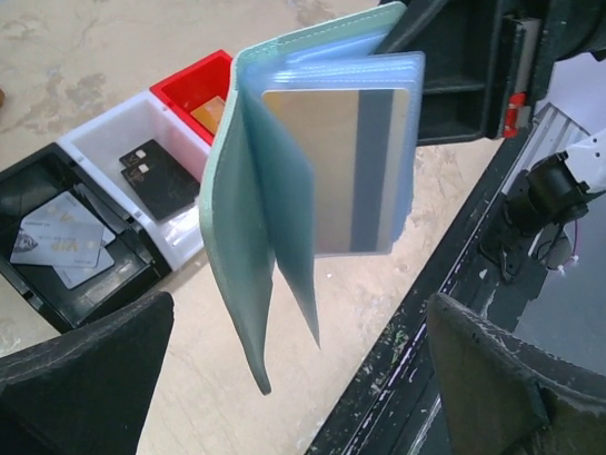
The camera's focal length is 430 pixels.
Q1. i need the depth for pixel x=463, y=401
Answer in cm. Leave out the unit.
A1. 11.0

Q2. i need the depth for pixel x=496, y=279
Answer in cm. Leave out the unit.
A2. 61.1

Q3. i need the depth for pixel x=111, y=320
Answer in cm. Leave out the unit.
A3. 11.3

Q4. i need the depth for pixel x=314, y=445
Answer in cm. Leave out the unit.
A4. 47.1

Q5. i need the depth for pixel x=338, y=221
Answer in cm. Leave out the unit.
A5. 19.2

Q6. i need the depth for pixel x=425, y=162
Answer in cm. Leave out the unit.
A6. 68.3

